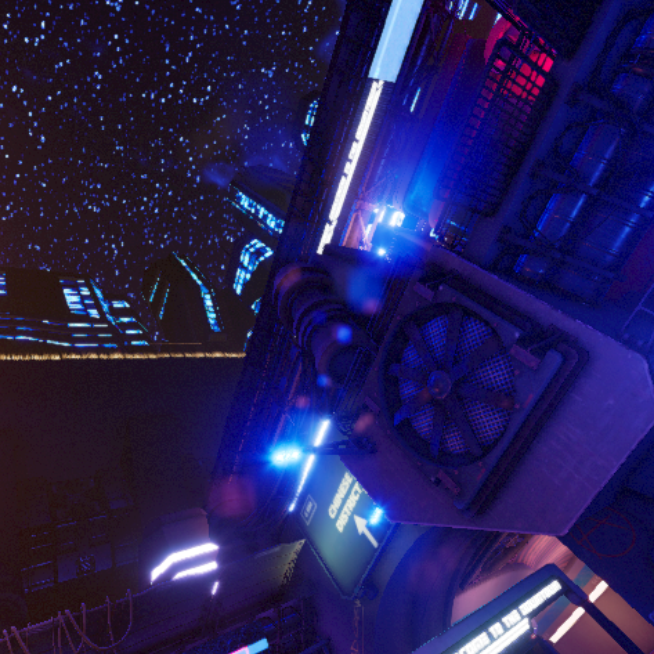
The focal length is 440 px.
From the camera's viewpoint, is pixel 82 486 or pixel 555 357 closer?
pixel 555 357

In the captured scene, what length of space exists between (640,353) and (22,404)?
80949mm

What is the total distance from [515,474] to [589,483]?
1.53 metres

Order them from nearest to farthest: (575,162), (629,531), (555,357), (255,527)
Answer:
(555,357)
(575,162)
(629,531)
(255,527)

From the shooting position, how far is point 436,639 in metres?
7.49

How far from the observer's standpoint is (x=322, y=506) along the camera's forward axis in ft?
71.6

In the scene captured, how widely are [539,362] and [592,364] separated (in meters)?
1.13

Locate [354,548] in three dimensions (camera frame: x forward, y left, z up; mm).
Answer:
(19865, -1301, -10355)

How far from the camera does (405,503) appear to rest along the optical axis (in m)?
11.9

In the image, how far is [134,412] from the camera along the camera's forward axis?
3102 inches

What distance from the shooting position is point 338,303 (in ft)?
66.9

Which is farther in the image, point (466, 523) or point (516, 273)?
point (516, 273)

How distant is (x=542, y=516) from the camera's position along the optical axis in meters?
8.98

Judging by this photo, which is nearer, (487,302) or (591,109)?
(487,302)

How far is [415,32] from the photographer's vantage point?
37701 millimetres

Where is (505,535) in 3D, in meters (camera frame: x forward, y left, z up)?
(21.24, -8.92, -10.47)

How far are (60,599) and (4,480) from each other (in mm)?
21067

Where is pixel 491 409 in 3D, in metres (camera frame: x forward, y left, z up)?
(9.50, -3.60, -1.84)

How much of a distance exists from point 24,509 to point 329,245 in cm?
7129

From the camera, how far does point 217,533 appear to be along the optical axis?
91.8 feet

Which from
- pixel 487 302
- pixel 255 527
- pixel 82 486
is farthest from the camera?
pixel 82 486

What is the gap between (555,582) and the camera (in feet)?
32.0

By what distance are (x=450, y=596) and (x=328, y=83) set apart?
42.9 meters
